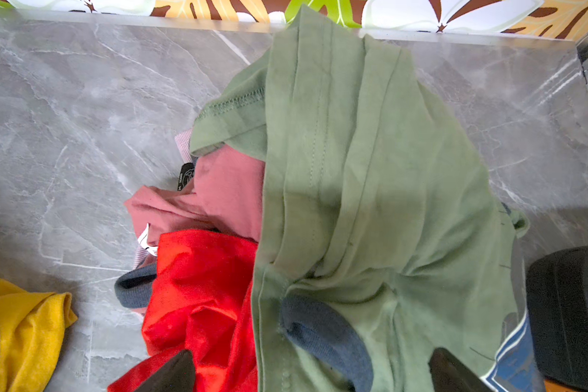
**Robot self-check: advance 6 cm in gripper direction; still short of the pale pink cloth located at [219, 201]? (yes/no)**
yes

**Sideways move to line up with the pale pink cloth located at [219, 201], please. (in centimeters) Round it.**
left 7 cm

